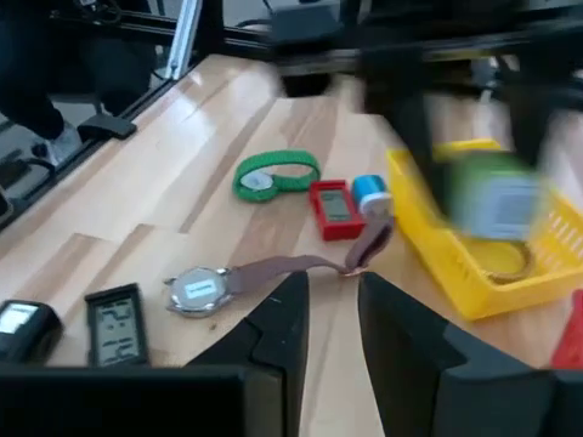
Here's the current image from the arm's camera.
Given the point at (117, 189) and the brown strap @ (226, 283), return the one farther from the camera.
Answer:
point at (117, 189)
Which is closer to where the photo was taken from, the yellow basket @ (510, 262) or the black box @ (13, 330)?
Answer:
black box
How much farther from the camera is the point at (233, 311) than the point at (39, 338)? Report lengths in m. Just the number.
Answer:
0.045
Please compare the point at (441, 334) and the point at (552, 215) and say which is nearer to the camera.
Answer:
point at (441, 334)
Please compute the straight-line distance between the point at (552, 215) and the brown strap @ (226, 283). Report lengths in m. Just the number.
Answer:
0.258
Depth reading at the point at (484, 47)? Report lengths in m. Just the number.
Answer:
0.161
Estimate the real-world distance between the black box @ (13, 330) and the yellow basket @ (510, 262). Report lengths in m. Just the number.
Answer:
0.350
